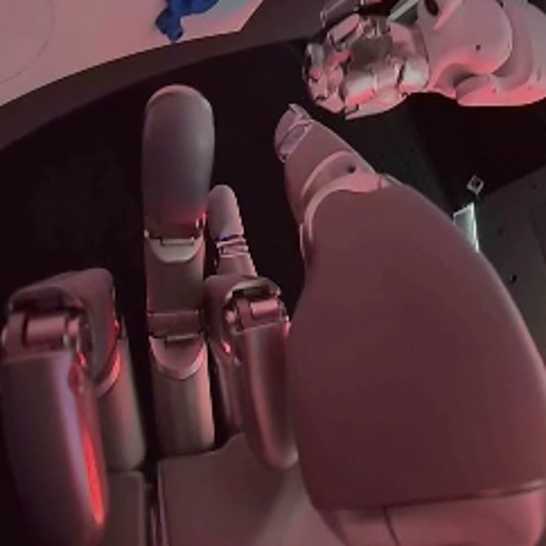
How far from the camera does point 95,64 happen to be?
0.218 metres

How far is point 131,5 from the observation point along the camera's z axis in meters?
0.190

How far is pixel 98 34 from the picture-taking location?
19.0 centimetres

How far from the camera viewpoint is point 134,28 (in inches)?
8.54

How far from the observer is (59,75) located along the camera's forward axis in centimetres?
19.1

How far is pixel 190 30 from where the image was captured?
29.5 centimetres

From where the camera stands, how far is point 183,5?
220mm

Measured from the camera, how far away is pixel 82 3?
5.95 inches

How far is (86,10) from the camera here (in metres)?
0.159
